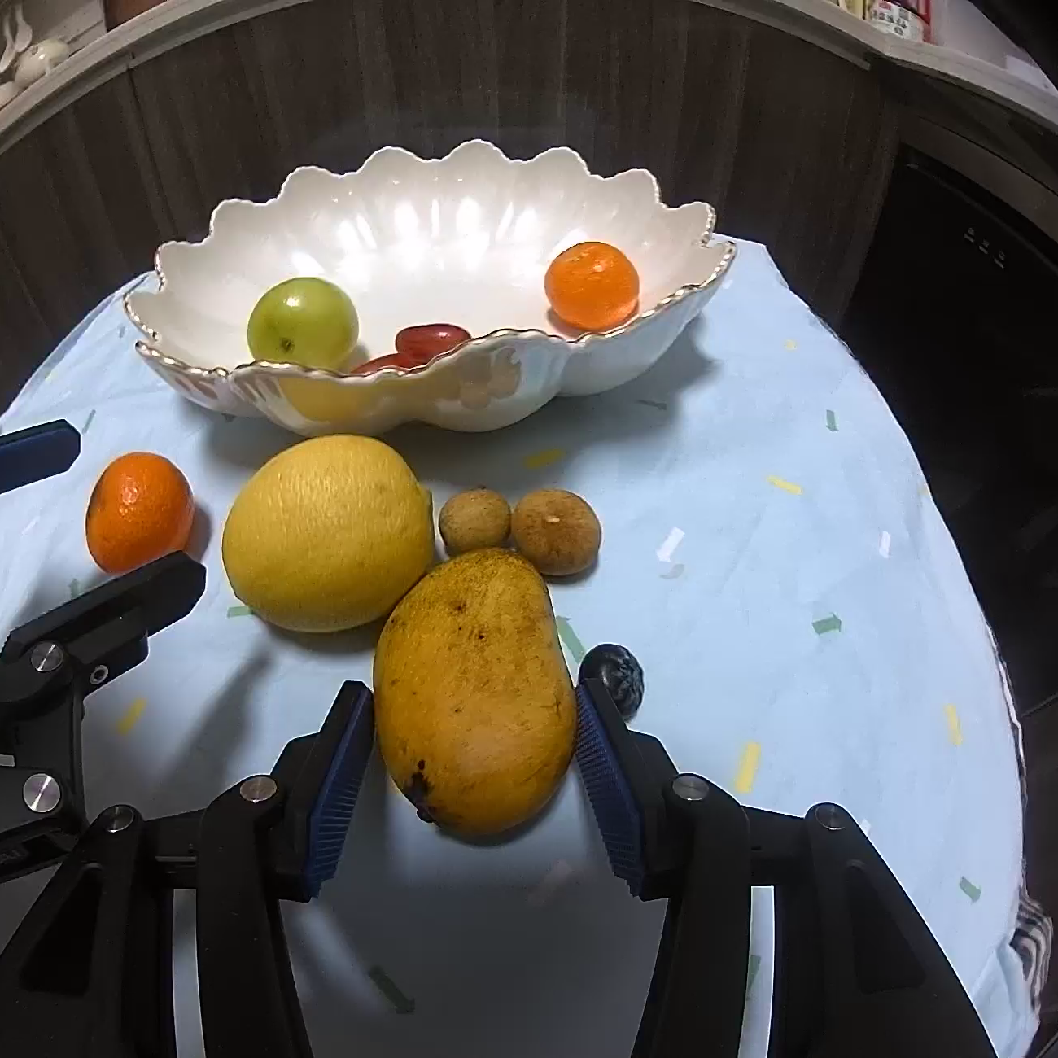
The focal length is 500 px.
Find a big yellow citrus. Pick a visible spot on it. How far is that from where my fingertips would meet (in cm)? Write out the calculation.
Where the fingertips would meet: at (473, 701), depth ≈ 12.9 cm
Big yellow citrus: at (326, 534), depth ≈ 11.2 cm
Forward = object depth − fingertip depth = 11.2 − 12.9 = -1.7 cm
Right of the fingertips ≈ -3.4 cm
Down from the fingertips ≈ -4.3 cm
Distance = √(forward² + right² + down²) = √((-1.7)² + (-3.4)² + (-4.3)²) = 5.7 cm
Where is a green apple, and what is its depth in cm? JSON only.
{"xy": [303, 322], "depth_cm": 17.4}
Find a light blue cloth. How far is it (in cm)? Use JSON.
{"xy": [787, 651], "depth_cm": 13.3}
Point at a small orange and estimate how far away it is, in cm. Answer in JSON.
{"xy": [591, 285], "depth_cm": 19.3}
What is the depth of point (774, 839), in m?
0.063
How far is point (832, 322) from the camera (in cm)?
53.8
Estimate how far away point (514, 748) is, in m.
0.093
